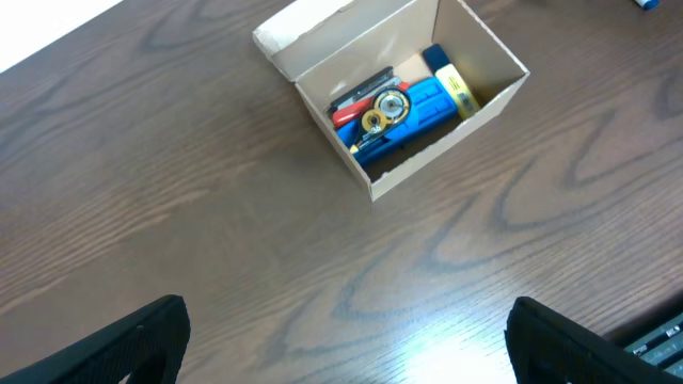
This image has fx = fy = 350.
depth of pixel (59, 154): 49.5 cm.
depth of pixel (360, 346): 39.6 cm.
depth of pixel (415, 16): 38.3 cm.
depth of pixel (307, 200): 43.6 cm.
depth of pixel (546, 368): 7.9 cm.
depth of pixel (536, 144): 41.5 cm.
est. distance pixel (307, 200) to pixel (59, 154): 37.7 cm.
